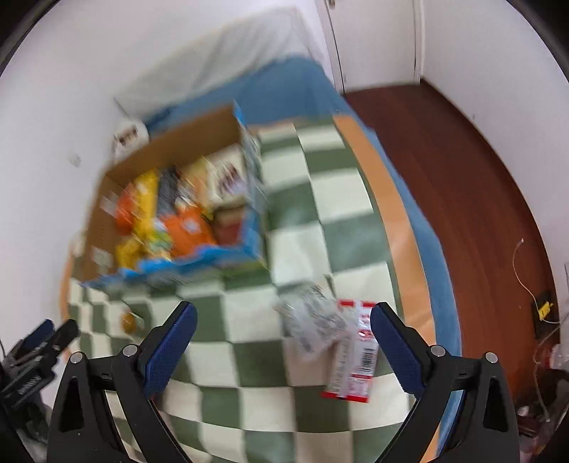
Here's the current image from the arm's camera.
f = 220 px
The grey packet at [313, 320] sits 26.7 centimeters from the camera.
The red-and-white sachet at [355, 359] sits 23.9 centimeters from the camera.
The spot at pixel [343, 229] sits 29.0 centimeters from the camera.
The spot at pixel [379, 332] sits 9.4 centimeters from the camera.
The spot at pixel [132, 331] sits 32.1 centimeters from the camera.
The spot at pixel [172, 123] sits 119.0 centimeters from the camera.
